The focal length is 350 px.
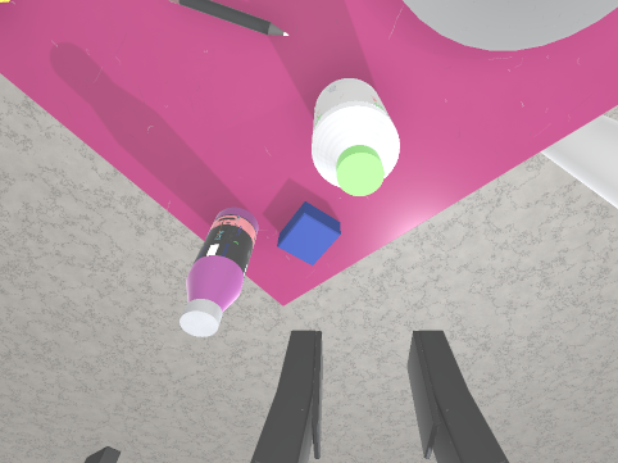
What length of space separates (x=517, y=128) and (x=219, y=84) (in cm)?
28.7

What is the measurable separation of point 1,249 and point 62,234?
27.5 centimetres

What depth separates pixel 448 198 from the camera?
0.376 metres

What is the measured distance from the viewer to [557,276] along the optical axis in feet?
4.883

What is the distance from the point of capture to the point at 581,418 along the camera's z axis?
83.46 inches

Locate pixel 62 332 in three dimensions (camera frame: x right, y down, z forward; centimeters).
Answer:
(-115.5, 47.0, 179.5)

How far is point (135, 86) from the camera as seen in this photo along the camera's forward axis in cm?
32.6

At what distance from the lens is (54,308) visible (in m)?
1.702

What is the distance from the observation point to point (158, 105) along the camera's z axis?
1.098 ft

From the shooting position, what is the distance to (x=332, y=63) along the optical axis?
0.305 m

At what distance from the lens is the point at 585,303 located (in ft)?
5.163

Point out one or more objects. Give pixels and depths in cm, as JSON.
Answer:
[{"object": "bottle", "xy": [353, 137], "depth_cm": 22.6}, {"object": "pen", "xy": [222, 12], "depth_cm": 27.8}, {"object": "block", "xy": [309, 234], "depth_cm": 37.8}]

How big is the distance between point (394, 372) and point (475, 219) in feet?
3.256

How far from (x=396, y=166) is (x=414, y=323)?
148.3 centimetres

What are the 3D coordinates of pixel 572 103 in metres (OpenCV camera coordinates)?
(0.251, -0.122, 0.312)
